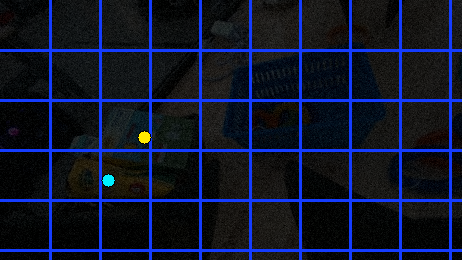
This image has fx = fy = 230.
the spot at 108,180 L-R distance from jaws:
5.0 inches left
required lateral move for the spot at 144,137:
left
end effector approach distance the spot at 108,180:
3.6 inches
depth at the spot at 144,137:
10.2 inches
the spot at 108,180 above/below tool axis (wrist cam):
2.4 inches down
